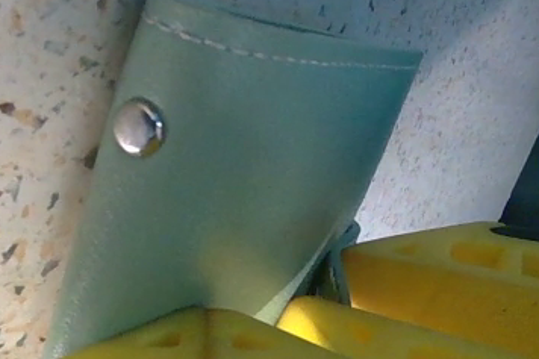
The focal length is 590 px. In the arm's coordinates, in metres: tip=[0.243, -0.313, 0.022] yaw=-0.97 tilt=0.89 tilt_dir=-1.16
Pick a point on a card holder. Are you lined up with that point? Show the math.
Card holder: at (241, 171)
Where the gripper would land, going straight down: (138, 294)
Offset right in the picture: about 0.008 m
Offset up in the picture: about 0.030 m
Picture right, in the arm's axes = (cos(yaw), sin(yaw)) = (cos(-0.97), sin(-0.97)) = (0.565, -0.825)
Picture up, in the arm's axes = (-sin(yaw), cos(yaw)) = (0.825, 0.565)
Move = offset right * picture right + offset up * picture up = 0.008 * (0.565, -0.825) + 0.030 * (0.825, 0.565) = (0.029, 0.010) m
New position = tip + move = (0.243, -0.313) + (0.029, 0.010) = (0.272, -0.303) m
Distance to move = sqrt(0.029^2 + 0.010^2) = 0.031 m
Lined up (within 0.02 m)? 0.031 >= 0.02, so no
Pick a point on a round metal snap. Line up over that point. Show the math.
Round metal snap: at (140, 127)
Where the gripper would land, going straight down: (138, 294)
Offset right in the picture: about -0.005 m
Offset up in the picture: about 0.042 m
Picture right, in the arm's axes = (cos(yaw), sin(yaw)) = (cos(-0.97), sin(-0.97)) = (0.565, -0.825)
Picture up, in the arm's axes = (-sin(yaw), cos(yaw)) = (0.825, 0.565)
Move = offset right * picture right + offset up * picture up = -0.005 * (0.565, -0.825) + 0.042 * (0.825, 0.565) = (0.032, 0.028) m
New position = tip + move = (0.243, -0.313) + (0.032, 0.028) = (0.275, -0.285) m
Distance to move = sqrt(0.032^2 + 0.028^2) = 0.043 m
Lined up before the move (within 0.02 m)? 0.043 >= 0.02, so no
